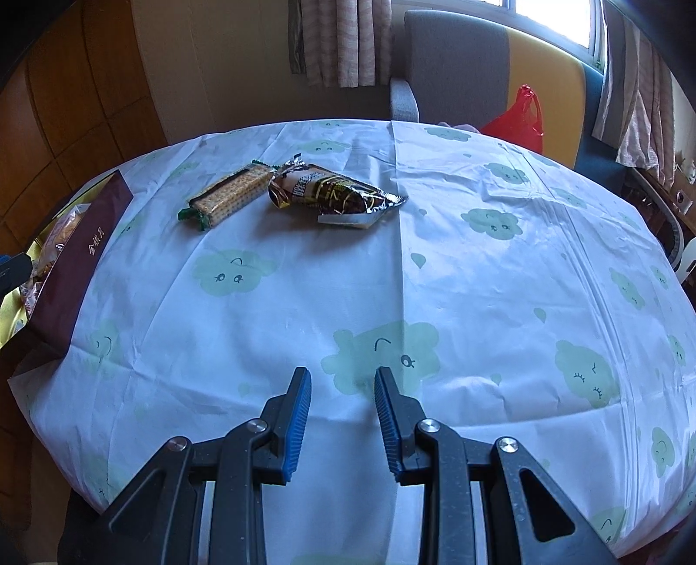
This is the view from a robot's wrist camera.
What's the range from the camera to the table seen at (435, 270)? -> Close to 7.0 in.
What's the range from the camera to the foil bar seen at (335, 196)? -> Close to 7.8 in.
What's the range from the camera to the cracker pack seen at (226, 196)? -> Close to 8.6 in.
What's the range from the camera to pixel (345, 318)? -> Close to 6.3 in.
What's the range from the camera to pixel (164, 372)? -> Close to 5.4 in.
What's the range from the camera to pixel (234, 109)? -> Close to 43.0 in.
